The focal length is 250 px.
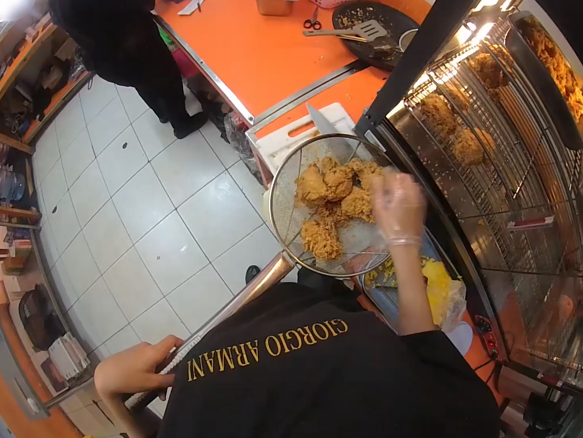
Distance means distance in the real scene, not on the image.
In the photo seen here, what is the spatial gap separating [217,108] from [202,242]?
0.829 metres

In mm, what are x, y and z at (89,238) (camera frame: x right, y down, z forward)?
(-1504, 160, 1361)

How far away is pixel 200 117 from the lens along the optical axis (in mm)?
1426

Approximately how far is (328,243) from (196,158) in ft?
4.232

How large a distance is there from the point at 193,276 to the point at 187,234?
0.261 meters

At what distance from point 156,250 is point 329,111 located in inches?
53.10

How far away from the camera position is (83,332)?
122.5 cm

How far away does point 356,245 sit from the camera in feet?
1.722

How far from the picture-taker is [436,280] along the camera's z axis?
527 mm

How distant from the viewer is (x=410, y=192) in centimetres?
36.8

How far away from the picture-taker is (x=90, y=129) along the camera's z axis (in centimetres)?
144.4

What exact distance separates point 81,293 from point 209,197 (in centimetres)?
133.8

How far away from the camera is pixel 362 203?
49.0 cm

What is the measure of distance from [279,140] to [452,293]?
57.3cm

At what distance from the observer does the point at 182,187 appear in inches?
57.32

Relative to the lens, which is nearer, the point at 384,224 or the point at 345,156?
the point at 384,224

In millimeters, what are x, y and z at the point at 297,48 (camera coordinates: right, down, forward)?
(22, -518, 615)

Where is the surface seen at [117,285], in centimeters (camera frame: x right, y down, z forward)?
(-120.0, 46.7, 133.8)

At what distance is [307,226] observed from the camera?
496 mm
